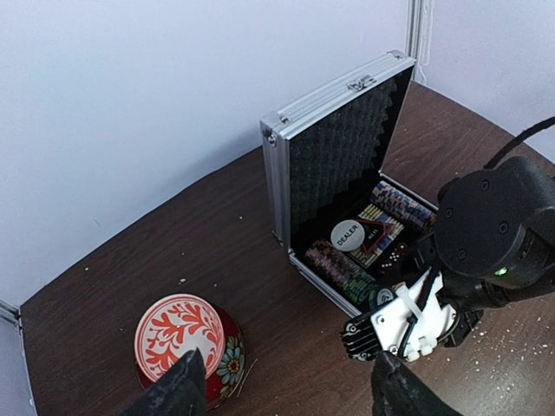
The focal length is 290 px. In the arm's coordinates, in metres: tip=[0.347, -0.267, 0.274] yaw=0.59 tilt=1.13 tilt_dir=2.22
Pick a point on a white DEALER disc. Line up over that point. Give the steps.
White DEALER disc: pixel (348, 234)
Spot straight below the gripper: (315, 405)
Offset right in the image ≈ 0.055 m
Offset up in the image ≈ 0.213 m
Image right, in the arm's axes = (cos(yaw), sin(yaw)) = (cos(0.59), sin(0.59)) = (0.831, 0.556)
Image up, in the arm's axes = (-sin(yaw), cos(yaw)) = (-0.556, 0.831)
Move = offset right × image right + offset up × image up = 0.055 × (0.831, 0.556) + 0.213 × (-0.556, 0.831) = (-0.073, 0.208) m
New position = tip + move = (0.347, -0.267) + (-0.073, 0.208) = (0.274, -0.059) m
Distance to move = √((-0.073)² + 0.208²) = 0.220 m
Lined up before the move (within 0.02 m)? 0.220 ≥ 0.02, so no
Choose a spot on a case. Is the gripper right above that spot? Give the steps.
Case: pixel (326, 142)
Spot straight below the gripper: (315, 405)
Offset right in the image ≈ 0.030 m
Offset up in the image ≈ 0.230 m
Image right, in the arm's axes = (cos(yaw), sin(yaw)) = (cos(0.59), sin(0.59)) = (0.831, 0.556)
Image up, in the arm's axes = (-sin(yaw), cos(yaw)) = (-0.556, 0.831)
Move = offset right × image right + offset up × image up = 0.030 × (0.831, 0.556) + 0.230 × (-0.556, 0.831) = (-0.103, 0.208) m
New position = tip + move = (0.347, -0.267) + (-0.103, 0.208) = (0.244, -0.059) m
Distance to move = √((-0.103)² + 0.208²) = 0.232 m
Lined up (within 0.02 m)? 0.232 ≥ 0.02, so no
